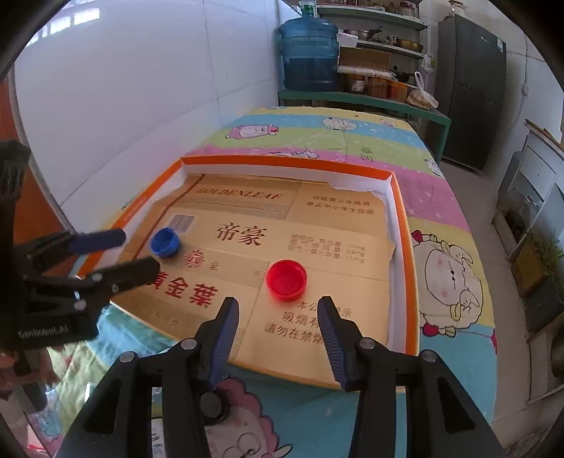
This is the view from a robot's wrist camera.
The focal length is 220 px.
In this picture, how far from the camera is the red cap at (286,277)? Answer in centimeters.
16.8
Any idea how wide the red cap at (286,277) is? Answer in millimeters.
30
